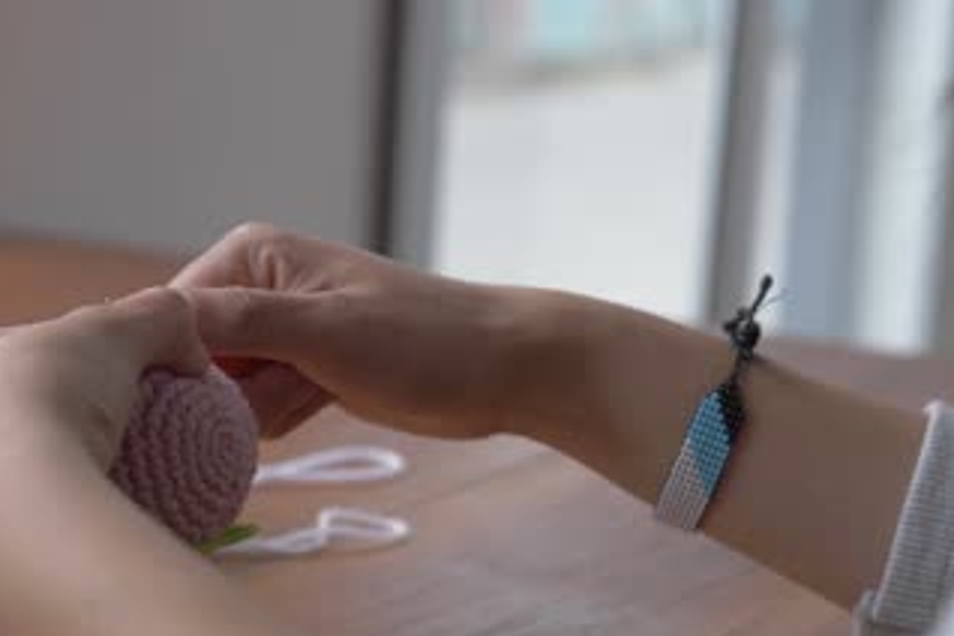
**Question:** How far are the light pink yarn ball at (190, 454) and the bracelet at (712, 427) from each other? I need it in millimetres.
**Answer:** 207 mm.

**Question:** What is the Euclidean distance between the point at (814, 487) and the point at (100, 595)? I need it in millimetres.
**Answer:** 327 mm.

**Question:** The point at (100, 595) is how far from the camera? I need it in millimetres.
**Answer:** 843 mm.

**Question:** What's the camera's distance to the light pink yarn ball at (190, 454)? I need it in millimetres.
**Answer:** 971 mm.

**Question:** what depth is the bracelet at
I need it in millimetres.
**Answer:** 1091 mm.

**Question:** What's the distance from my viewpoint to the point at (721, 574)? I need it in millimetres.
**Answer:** 1187 mm.

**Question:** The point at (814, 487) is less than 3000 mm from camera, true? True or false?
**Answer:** True.

